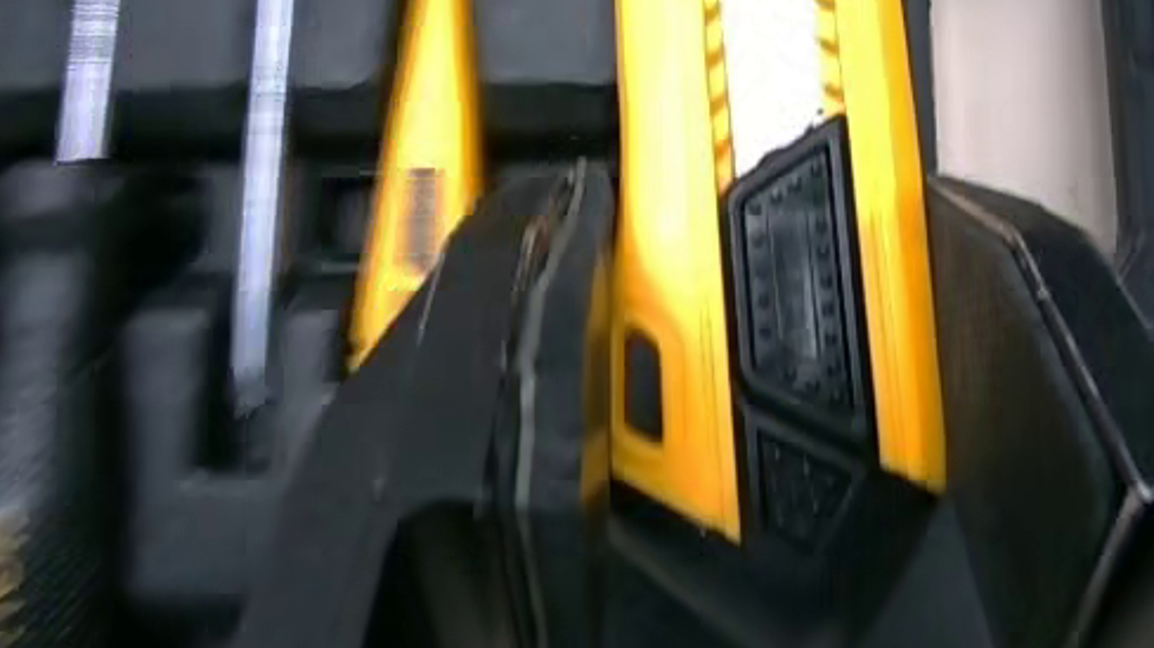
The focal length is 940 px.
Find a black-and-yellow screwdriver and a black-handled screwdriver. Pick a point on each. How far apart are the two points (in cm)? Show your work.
Black-and-yellow screwdriver: pixel (429, 185), depth ≈ 12.8 cm
Black-handled screwdriver: pixel (29, 474), depth ≈ 12.0 cm
Offset in the image plane ≈ 6.3 cm
Depth offset = 12.8 - 12.0 = 0.8 cm
Distance = sqrt(offset in the image plane^2 + depth offset^2) = sqrt(6.3^2 + 0.8^2) = 6.4 cm
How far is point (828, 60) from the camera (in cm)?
9.9
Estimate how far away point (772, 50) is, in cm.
10.0
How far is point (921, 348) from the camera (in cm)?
8.8
